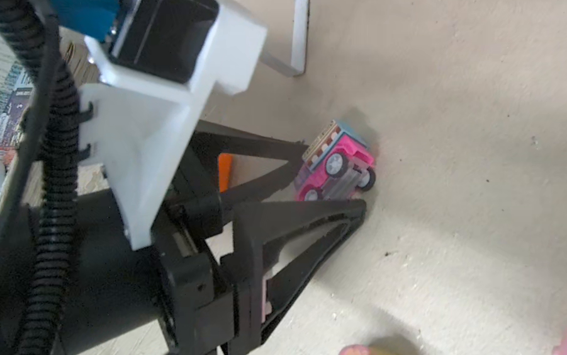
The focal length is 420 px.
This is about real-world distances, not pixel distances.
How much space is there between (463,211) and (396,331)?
0.07m

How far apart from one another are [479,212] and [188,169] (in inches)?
5.42

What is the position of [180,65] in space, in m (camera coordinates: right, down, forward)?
(-0.033, -0.037, 0.161)

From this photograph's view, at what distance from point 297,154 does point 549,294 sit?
149 mm

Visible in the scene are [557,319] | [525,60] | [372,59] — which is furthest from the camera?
[372,59]

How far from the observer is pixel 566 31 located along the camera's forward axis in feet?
0.59

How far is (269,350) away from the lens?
10.70 inches

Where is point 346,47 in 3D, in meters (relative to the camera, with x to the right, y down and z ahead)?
(0.042, -0.081, 0.279)

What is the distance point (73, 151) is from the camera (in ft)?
0.56

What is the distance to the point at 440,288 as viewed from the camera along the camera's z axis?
0.674 ft

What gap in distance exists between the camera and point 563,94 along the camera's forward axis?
17.8cm

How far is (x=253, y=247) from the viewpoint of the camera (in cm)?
18.1

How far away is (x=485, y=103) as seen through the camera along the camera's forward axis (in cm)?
20.5

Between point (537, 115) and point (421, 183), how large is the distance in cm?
7.0

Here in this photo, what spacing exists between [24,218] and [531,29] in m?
0.23

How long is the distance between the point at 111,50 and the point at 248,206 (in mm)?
74

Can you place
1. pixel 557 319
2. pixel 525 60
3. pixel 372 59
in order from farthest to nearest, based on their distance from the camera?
1. pixel 372 59
2. pixel 525 60
3. pixel 557 319

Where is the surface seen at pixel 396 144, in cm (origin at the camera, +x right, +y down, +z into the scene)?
(6.5, -1.8, 23.9)

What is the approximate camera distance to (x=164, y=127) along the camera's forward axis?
0.556 ft

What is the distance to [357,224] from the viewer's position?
236 millimetres

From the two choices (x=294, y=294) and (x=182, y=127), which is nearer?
(x=182, y=127)

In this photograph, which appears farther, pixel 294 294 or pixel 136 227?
pixel 294 294

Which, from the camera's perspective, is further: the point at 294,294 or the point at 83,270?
the point at 294,294
